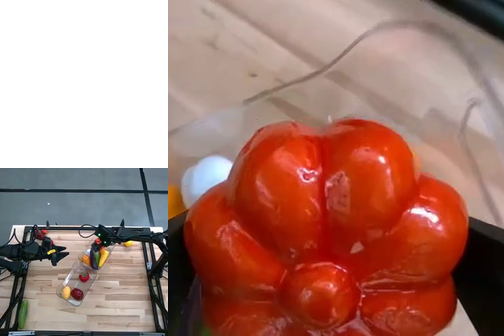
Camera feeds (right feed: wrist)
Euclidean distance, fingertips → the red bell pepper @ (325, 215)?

1.6 inches

